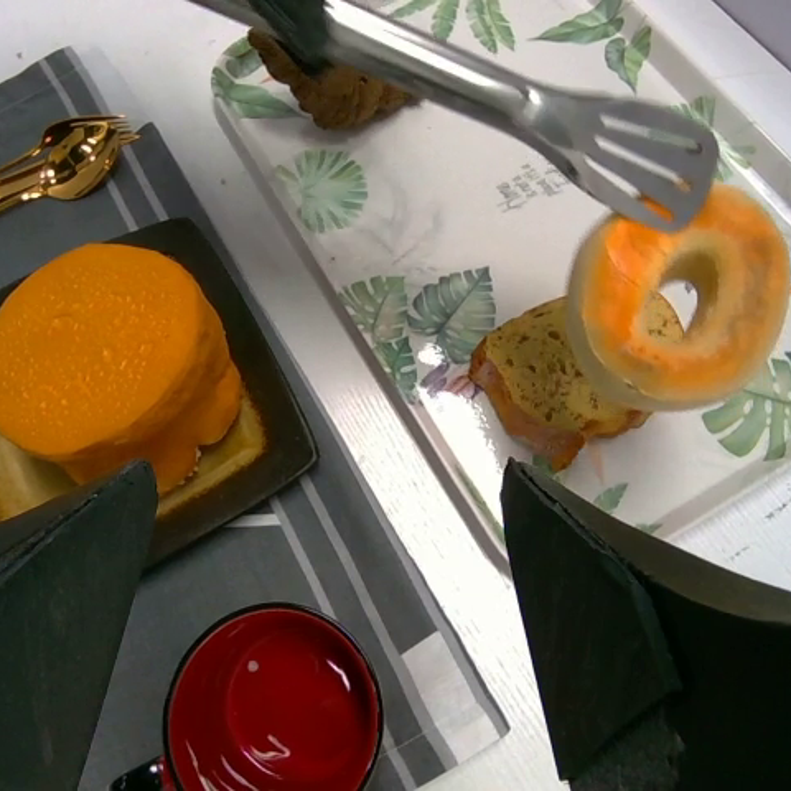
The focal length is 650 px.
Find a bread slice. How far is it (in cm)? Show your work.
Pixel: (542, 396)
Opposite edges: (506, 323), (588, 437)
Span in the image = sqrt((588 - 506)^2 + (437 - 323)^2) = 140 px
Actual span: about 7.9 cm
Depth = focal length * actual span / span in the image = 650 * 7.9 / 140 = 36.7 cm
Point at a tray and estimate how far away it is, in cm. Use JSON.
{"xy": [440, 229], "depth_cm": 42.5}
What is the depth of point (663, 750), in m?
0.077
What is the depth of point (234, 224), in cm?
43.8
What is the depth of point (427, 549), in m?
0.360
